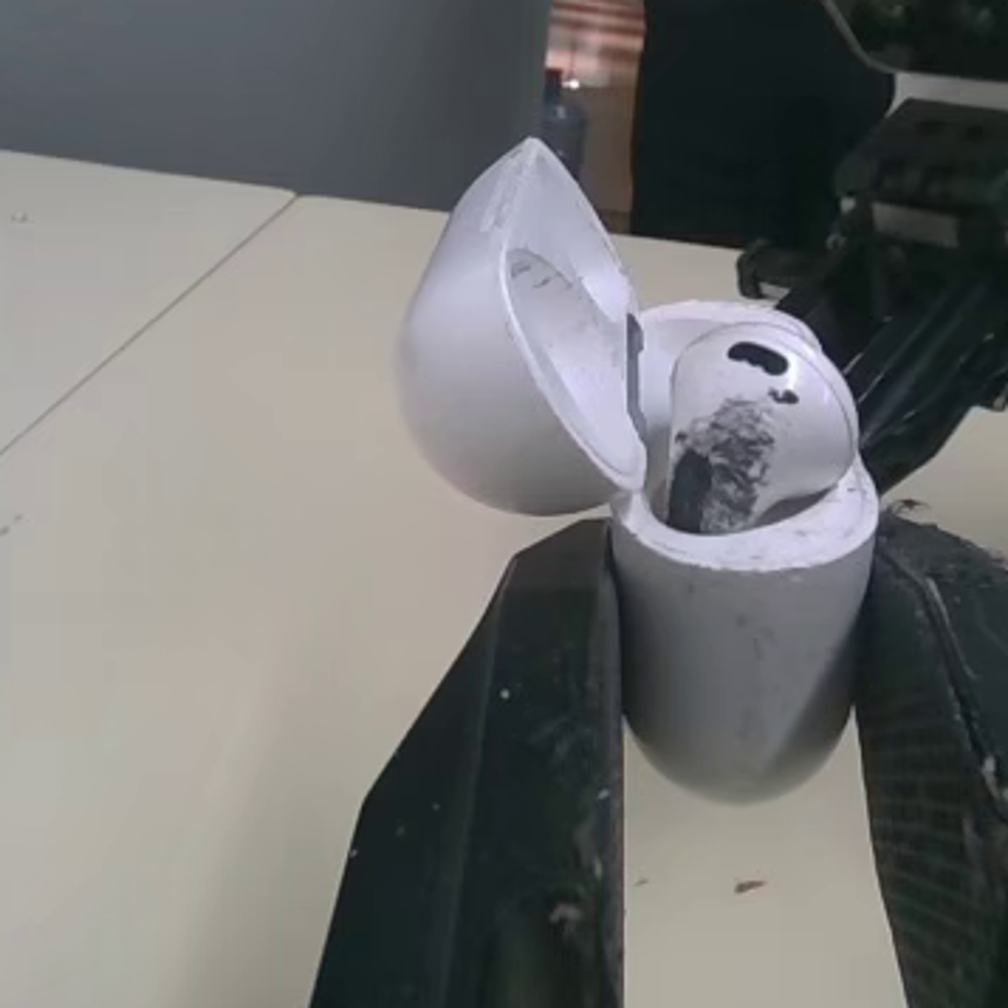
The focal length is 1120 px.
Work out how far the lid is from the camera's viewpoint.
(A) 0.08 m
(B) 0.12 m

A

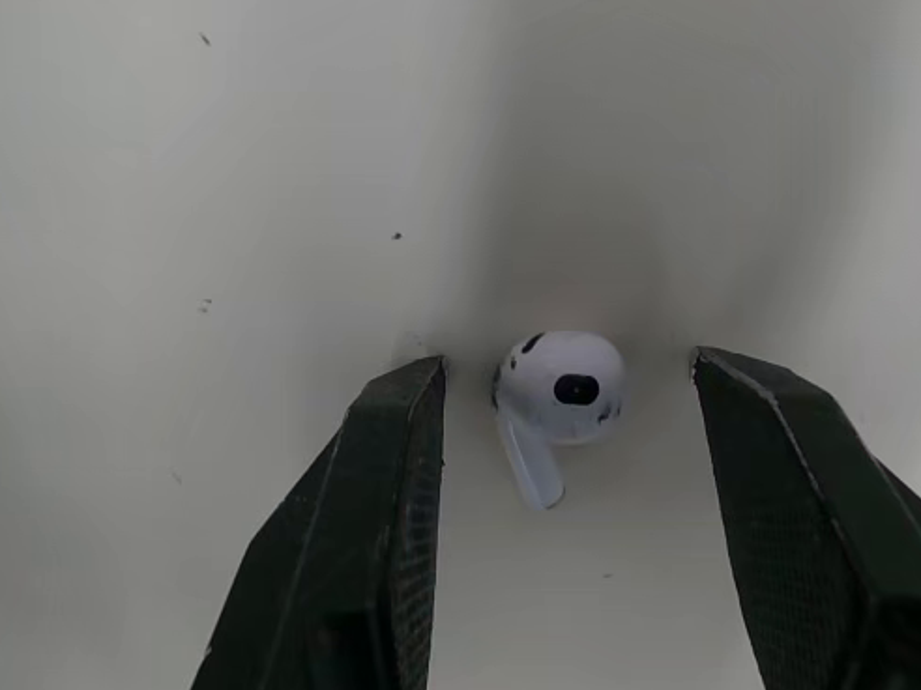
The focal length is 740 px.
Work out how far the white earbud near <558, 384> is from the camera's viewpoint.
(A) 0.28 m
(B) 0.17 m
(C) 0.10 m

C

